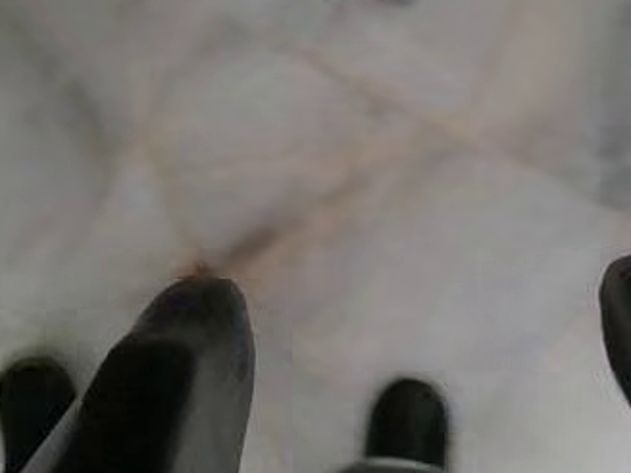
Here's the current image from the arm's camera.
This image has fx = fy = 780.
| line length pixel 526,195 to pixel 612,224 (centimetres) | 8 |
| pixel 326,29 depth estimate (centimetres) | 72 |
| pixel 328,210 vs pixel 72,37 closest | pixel 328,210 |
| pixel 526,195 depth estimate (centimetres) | 66 |
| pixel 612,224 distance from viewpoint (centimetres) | 65 |
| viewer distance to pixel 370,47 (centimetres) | 71 |
